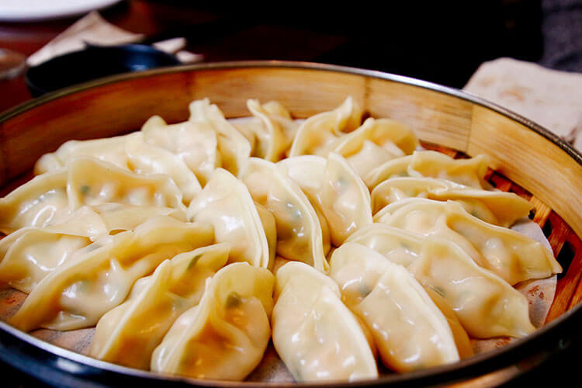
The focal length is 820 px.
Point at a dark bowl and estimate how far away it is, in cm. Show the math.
Position in the image: (94, 66)
Opposite edges: (24, 78), (173, 55)
Apparent size = √((173 − 24)² + (78 − 55)²) = 151 px
Actual size ≈ 9.0 cm
Distance from the camera = focal length × actual size ÷ apparent size = 820 × 9.0 ÷ 151 = 48.9 cm
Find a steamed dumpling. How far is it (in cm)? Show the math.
Position in the image: (105, 275)
Opposite edges: (15, 326), (209, 225)
Apparent size = √((209 − 15)² + (326 − 225)²) = 219 px
Actual size ≈ 9.3 cm
Distance from the camera = focal length × actual size ÷ apparent size = 820 × 9.3 ÷ 219 = 34.8 cm
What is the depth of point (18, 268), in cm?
36.1
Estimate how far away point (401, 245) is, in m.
0.360
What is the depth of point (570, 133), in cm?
46.2
